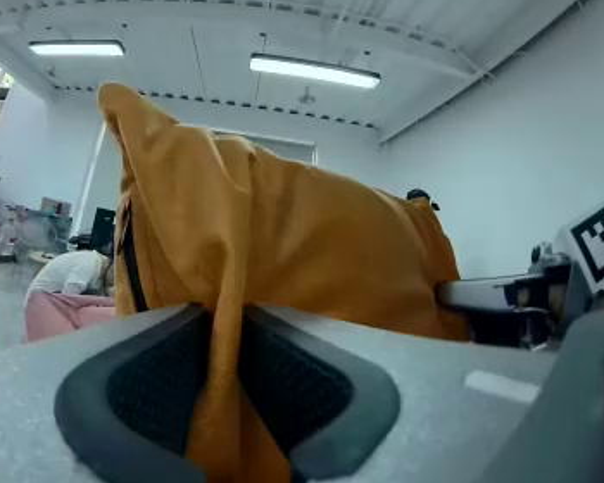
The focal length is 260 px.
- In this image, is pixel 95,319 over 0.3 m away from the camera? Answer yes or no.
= yes
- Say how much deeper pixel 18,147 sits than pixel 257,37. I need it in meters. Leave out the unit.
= 0.53
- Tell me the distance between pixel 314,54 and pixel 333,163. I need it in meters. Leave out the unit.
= 1.93
